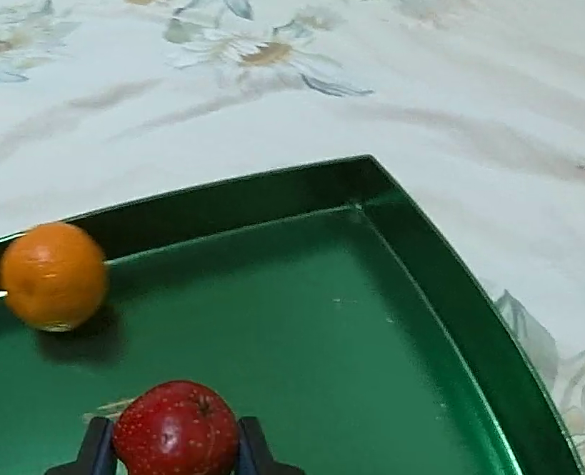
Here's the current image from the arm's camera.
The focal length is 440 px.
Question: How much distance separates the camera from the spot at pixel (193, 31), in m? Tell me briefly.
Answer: The camera is separated from the spot at pixel (193, 31) by 0.368 m.

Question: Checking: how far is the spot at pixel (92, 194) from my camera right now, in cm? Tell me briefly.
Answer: The spot at pixel (92, 194) has a depth from the camera of 22.1 cm.

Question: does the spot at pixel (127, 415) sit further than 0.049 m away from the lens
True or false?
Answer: true

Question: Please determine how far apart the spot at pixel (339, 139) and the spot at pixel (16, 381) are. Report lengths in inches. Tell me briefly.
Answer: The distance from the spot at pixel (339, 139) to the spot at pixel (16, 381) is 9.0 in.

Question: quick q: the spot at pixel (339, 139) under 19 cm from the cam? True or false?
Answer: false

